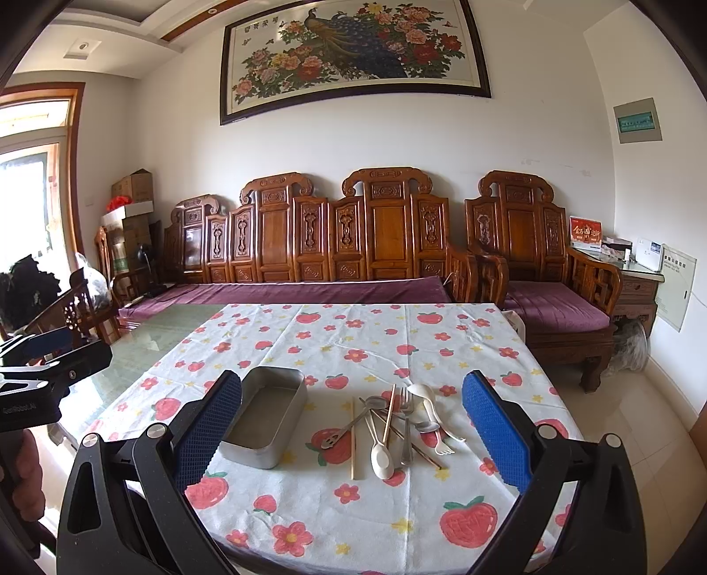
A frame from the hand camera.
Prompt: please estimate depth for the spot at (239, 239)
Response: 1.69 m.

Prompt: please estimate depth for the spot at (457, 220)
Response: 1.50 m.

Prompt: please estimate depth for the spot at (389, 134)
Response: 1.40 m.

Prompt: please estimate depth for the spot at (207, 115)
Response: 1.49 m.

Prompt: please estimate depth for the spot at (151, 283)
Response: 1.65 m.

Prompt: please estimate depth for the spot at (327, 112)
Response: 1.40 m.

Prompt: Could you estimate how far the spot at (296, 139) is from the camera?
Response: 1.49 m.

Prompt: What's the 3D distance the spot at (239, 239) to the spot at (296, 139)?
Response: 0.76 m.

